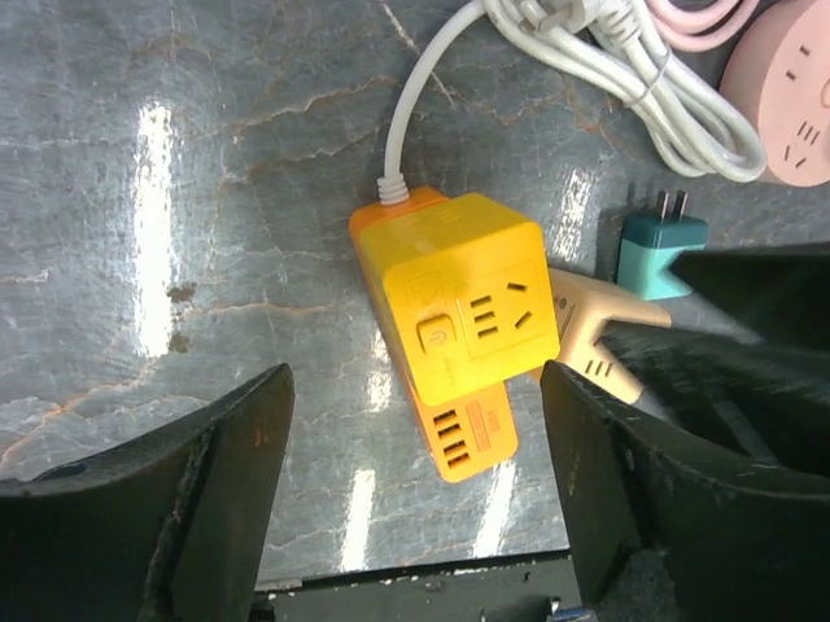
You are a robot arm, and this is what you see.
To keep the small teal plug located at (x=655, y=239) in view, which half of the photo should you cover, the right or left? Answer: left
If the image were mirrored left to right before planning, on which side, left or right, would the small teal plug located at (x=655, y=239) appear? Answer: left
